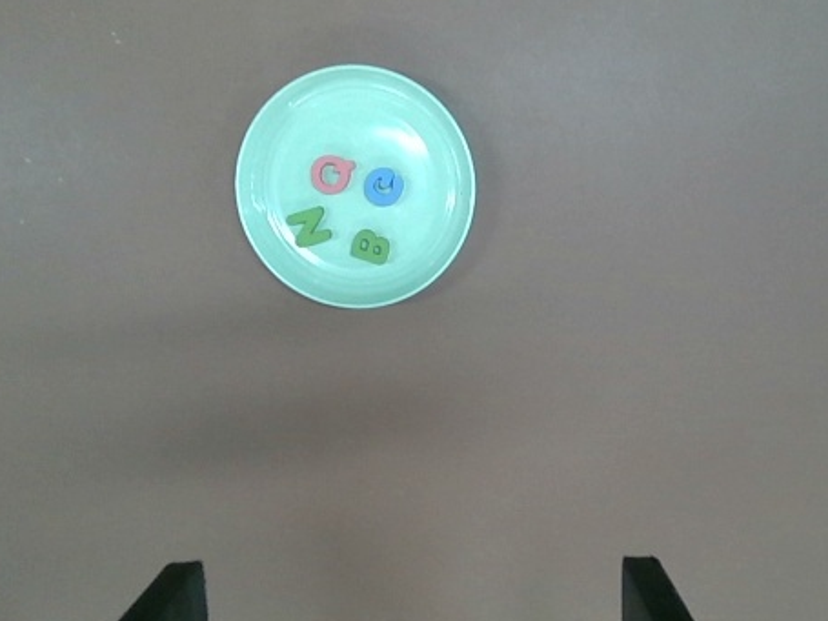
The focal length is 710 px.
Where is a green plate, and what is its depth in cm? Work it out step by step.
Location: (353, 183)
Opposite edges: (355, 66), (355, 306)
Size in the image = 306 − 66 = 240 px
True size ≈ 19.7 cm
Depth = focal length × true size ÷ size in the image = 710 × 19.7 ÷ 240 = 58.3 cm
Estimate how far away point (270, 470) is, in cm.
65.5
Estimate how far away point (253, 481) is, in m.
0.66
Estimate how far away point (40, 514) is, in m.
0.67
